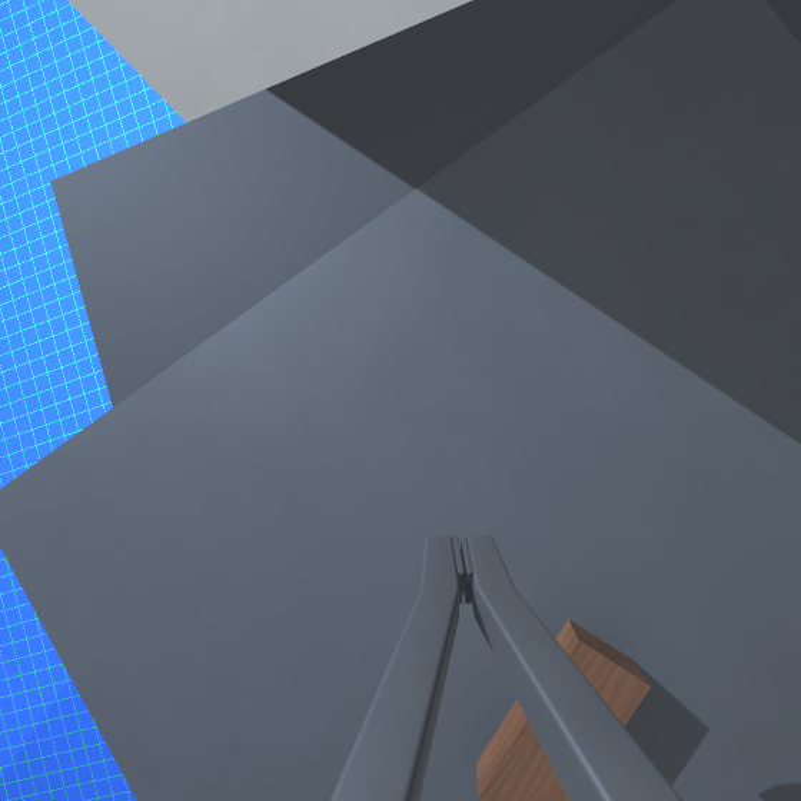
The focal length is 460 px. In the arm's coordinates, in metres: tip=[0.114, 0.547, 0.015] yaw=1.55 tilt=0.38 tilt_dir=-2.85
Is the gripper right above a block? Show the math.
Block: at (515, 743)
Spot straight below the gripper: (460, 496)
Offset right in the image: about 0.022 m
Offset up in the image: about -0.097 m
Image right, in the arm's axes = (cos(yaw), sin(yaw)) = (cos(1.55), sin(1.55)) = (0.021, 1.000)
Image up, in the arm's axes = (-sin(yaw), cos(yaw)) = (-1.000, 0.021)
Move = offset right * image right + offset up * image up = 0.022 * (0.021, 1.000) + (-0.097) * (-1.000, 0.021) = (0.097, 0.020) m
Target = tip + move = (0.114, 0.547) + (0.097, 0.020) = (0.211, 0.567) m
Distance to move = sqrt(0.097^2 + 0.020^2) = 0.099 m
Lined up (within 0.02 m)? 0.099 >= 0.02, so no
